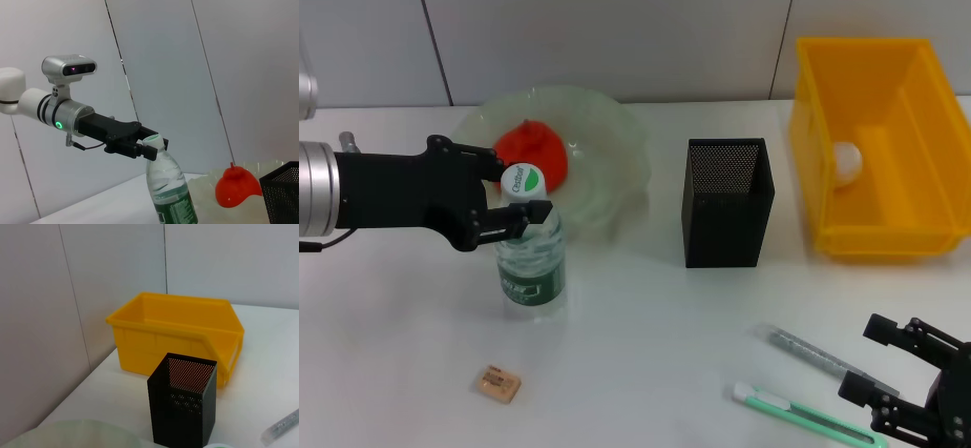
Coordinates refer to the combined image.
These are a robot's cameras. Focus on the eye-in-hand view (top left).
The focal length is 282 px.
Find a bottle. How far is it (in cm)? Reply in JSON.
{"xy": [169, 194], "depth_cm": 44.2}
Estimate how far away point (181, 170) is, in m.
0.916
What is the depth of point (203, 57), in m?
0.716
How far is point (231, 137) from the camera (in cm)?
71.3
